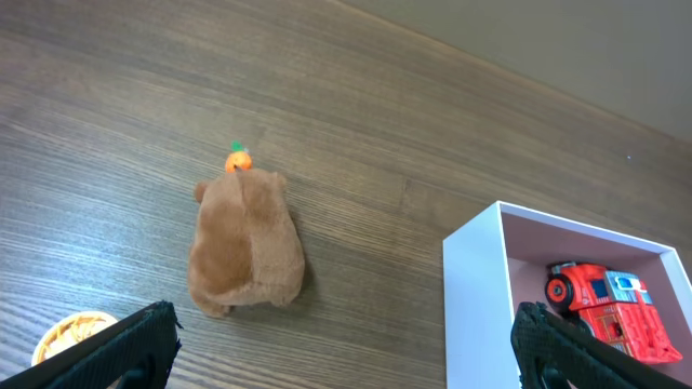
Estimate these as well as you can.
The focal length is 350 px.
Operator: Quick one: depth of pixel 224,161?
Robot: 0.341 m
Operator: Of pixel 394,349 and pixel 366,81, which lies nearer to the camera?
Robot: Pixel 394,349
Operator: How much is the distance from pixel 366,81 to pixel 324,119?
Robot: 0.093 m
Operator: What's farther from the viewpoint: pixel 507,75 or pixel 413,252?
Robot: Pixel 507,75
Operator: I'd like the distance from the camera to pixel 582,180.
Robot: 0.475 m
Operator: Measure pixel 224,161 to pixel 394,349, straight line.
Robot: 0.233 m
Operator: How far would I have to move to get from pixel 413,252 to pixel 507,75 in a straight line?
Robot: 0.368 m
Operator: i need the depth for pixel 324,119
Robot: 0.402 m
